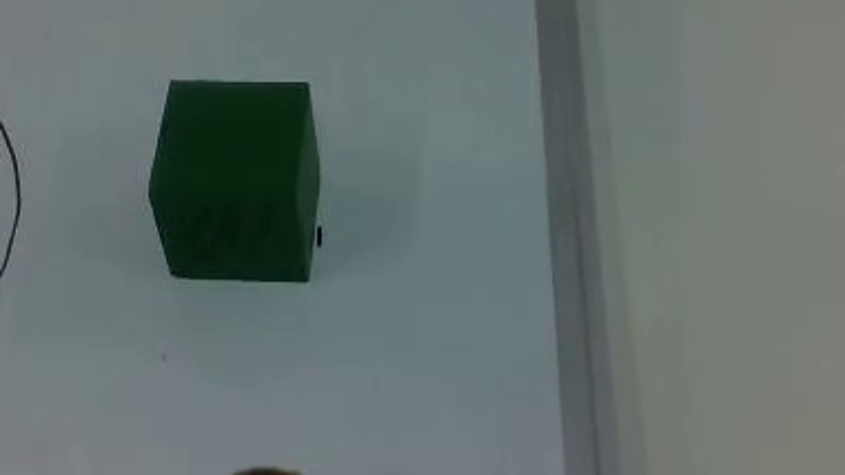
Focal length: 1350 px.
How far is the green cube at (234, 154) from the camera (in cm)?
46.1
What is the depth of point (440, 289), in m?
0.460
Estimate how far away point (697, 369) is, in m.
0.436
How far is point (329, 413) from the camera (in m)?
0.432
